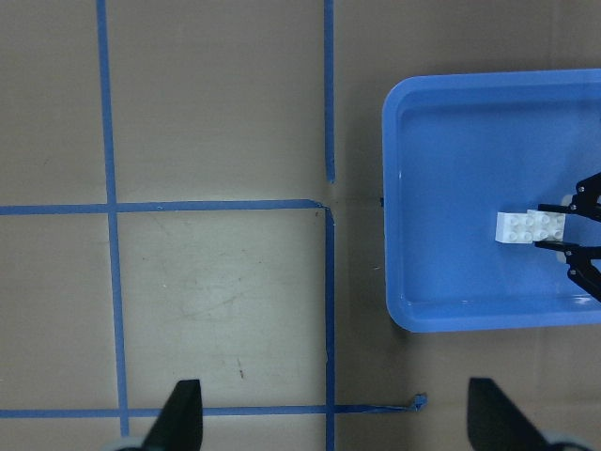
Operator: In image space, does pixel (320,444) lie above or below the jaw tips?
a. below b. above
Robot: a
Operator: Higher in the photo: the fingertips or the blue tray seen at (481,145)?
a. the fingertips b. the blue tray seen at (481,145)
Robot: b
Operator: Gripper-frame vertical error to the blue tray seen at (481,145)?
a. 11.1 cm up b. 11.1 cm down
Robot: a
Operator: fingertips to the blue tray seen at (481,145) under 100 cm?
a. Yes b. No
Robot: a
